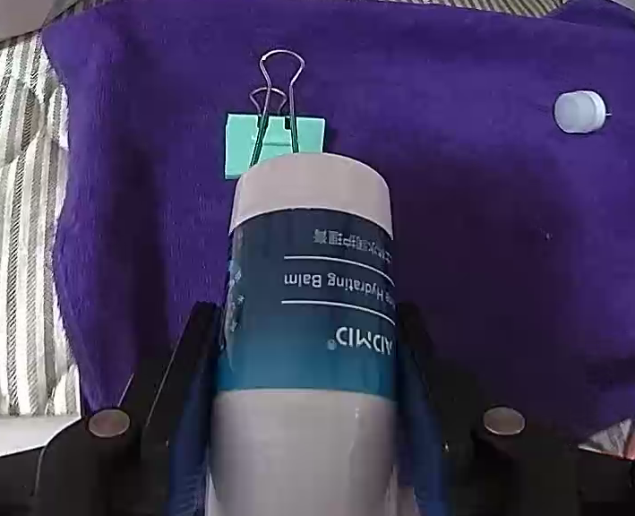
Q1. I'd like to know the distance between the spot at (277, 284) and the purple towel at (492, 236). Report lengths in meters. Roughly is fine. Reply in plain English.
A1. From the spot at (277, 284) to the purple towel at (492, 236) it is 0.17 m.

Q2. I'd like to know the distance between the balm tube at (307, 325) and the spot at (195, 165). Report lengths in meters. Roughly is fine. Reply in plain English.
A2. From the balm tube at (307, 325) to the spot at (195, 165) it is 0.15 m.

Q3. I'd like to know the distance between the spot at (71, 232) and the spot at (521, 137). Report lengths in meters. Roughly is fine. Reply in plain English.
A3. From the spot at (71, 232) to the spot at (521, 137) it is 0.22 m.

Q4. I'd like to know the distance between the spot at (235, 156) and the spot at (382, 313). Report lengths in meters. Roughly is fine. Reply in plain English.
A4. From the spot at (235, 156) to the spot at (382, 313) it is 0.14 m.

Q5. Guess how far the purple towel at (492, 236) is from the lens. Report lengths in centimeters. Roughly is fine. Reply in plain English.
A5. In camera coordinates, the purple towel at (492, 236) has a depth of 24 cm.

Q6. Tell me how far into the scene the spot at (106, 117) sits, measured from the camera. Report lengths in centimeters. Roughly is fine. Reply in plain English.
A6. The z-distance from the camera to the spot at (106, 117) is 20 cm.

